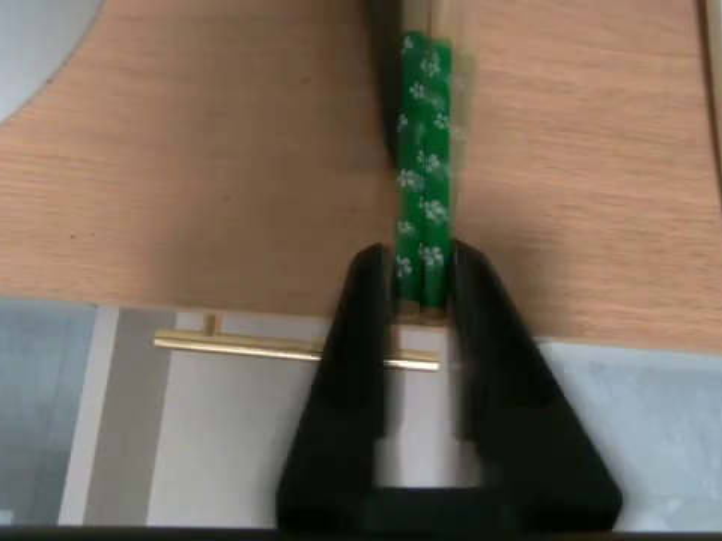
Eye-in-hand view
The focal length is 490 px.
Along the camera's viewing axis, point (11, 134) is 152 millimeters out.
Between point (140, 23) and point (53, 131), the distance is 44 millimeters.
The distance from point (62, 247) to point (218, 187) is 49 millimeters.
